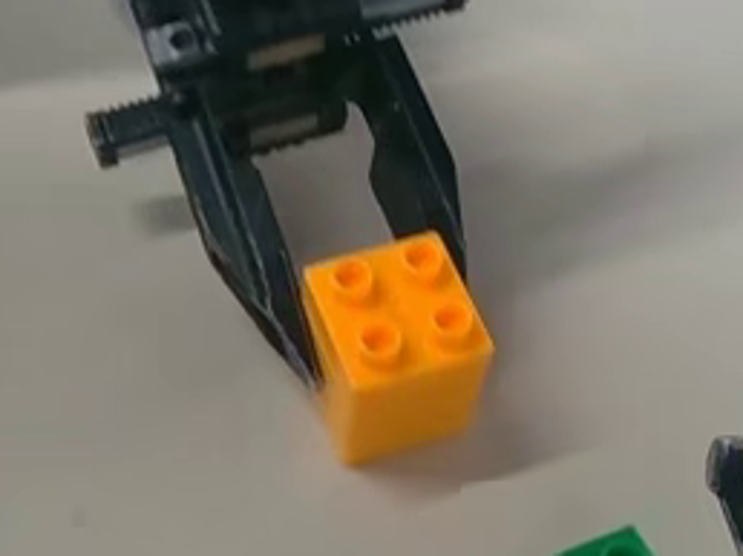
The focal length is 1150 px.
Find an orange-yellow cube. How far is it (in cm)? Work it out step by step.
Location: (395, 321)
Edge pixels: (371, 248), (425, 443)
Span in pixels = √((425 − 371)² + (443 − 248)²) = 202 px
True span ≈ 4.3 cm
Distance from the camera = focal length × true span ÷ span in pixels = 1150 × 4.3 ÷ 202 = 24.5 cm
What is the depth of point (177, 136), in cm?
25.8
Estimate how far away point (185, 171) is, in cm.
25.7
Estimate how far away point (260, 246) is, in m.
0.25
